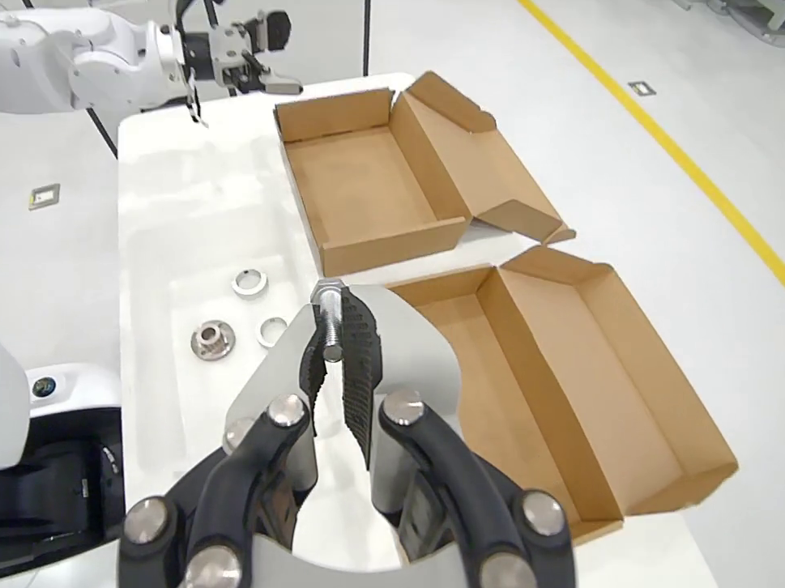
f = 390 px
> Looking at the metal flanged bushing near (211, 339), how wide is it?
5.4 cm.
